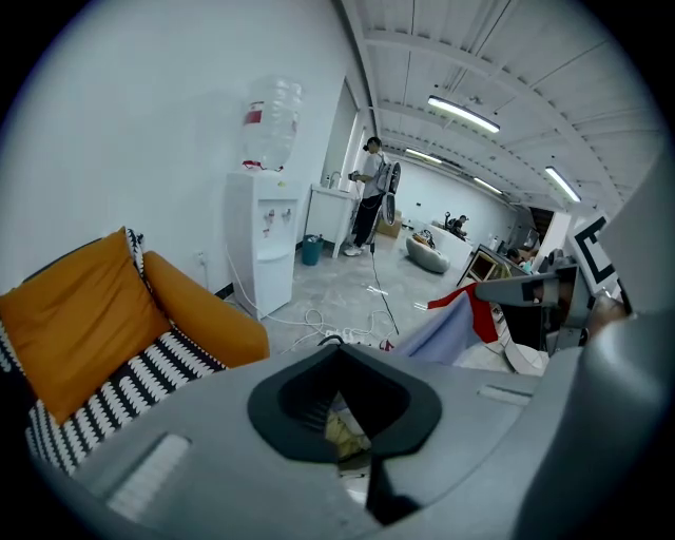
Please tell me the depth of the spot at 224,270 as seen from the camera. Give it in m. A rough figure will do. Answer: Maybe 0.91m.
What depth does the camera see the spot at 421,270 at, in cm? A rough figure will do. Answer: That's 234cm.
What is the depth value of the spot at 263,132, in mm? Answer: The camera is 523mm from the spot at 263,132.
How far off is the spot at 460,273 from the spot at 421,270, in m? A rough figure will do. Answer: 1.29m
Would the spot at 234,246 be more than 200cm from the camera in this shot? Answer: No.
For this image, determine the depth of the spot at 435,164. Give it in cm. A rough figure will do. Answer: 416cm from the camera.
